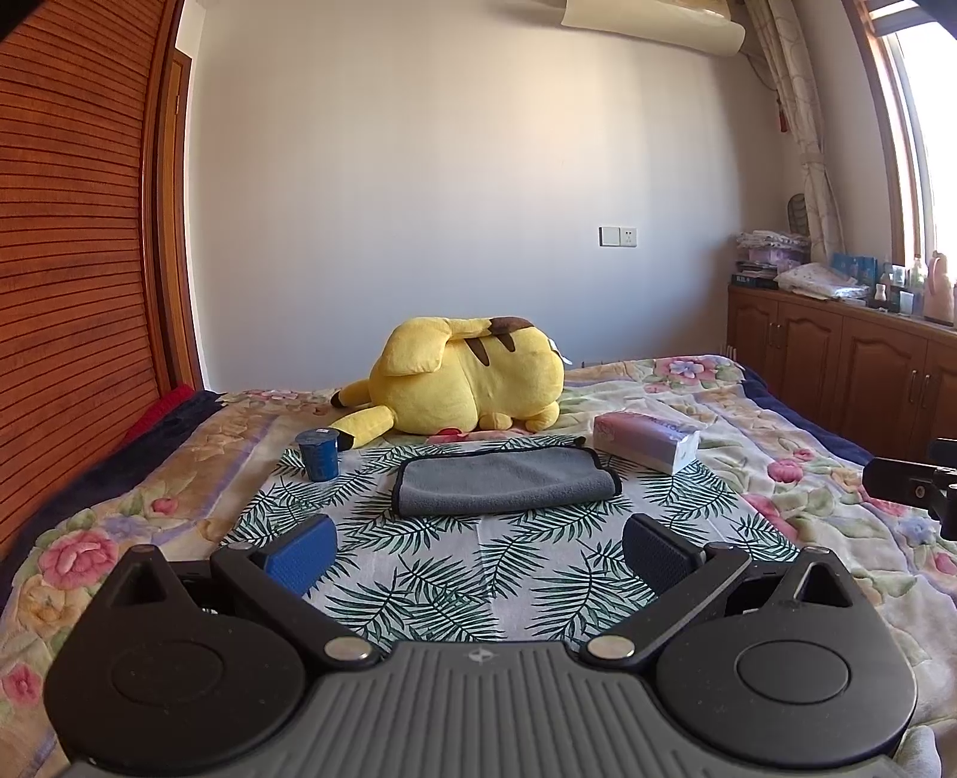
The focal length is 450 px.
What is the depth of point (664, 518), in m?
0.51
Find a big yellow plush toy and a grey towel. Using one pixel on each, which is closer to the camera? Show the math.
Big yellow plush toy: pixel (443, 374), depth ≈ 82.8 cm
Grey towel: pixel (483, 482), depth ≈ 60.4 cm
Compare the depths: 60.4 < 82.8
Answer: grey towel
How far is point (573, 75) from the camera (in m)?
1.51
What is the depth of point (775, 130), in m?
1.56
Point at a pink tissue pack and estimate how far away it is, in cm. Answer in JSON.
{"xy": [659, 444], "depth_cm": 61.8}
